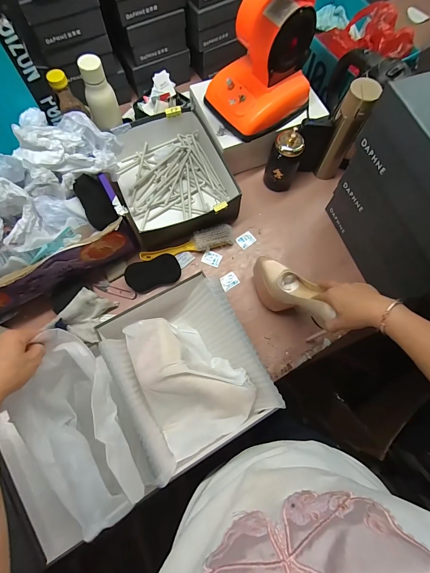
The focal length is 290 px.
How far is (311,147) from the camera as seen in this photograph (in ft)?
2.349

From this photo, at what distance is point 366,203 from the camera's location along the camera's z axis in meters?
0.569

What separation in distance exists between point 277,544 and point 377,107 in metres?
0.585

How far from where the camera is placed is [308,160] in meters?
0.759

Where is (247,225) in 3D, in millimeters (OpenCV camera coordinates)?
(86, -161, 751)

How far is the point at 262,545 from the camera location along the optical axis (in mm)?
243

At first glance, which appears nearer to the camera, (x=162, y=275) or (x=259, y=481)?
(x=259, y=481)

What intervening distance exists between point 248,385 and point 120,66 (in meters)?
0.890

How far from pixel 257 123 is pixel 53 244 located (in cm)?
51.5

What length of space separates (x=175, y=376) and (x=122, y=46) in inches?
32.45

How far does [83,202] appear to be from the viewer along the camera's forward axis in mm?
595

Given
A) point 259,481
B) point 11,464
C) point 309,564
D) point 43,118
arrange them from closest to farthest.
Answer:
point 309,564 < point 259,481 < point 11,464 < point 43,118

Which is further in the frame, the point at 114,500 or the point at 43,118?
the point at 43,118

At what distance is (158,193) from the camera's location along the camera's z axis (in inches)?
29.84

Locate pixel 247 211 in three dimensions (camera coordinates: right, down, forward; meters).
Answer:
(0.087, -0.199, 0.761)

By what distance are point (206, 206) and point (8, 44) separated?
0.462 metres

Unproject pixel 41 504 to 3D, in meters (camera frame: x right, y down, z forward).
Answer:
(-0.323, 0.405, 0.532)

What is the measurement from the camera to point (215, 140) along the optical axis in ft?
2.310

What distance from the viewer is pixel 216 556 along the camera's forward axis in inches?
9.87

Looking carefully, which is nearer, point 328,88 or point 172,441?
point 172,441

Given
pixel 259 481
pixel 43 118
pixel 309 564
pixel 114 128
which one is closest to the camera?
pixel 309 564

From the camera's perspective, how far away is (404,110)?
1.360 ft

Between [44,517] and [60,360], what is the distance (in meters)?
0.313
